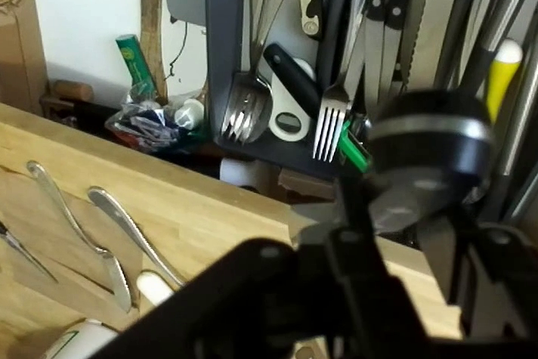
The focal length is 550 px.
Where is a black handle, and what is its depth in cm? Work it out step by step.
Position in the image: (299, 84)
Edge pixels: (269, 44), (319, 110)
Size in the image = sqrt((319 - 269)^2 + (110 - 44)^2) = 83 px
Actual size: about 8.4 cm
Depth = focal length * actual size / size in the image = 550 * 8.4 / 83 = 55.7 cm
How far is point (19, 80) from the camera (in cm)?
68.6
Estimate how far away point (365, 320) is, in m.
0.092
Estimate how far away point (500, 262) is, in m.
0.117
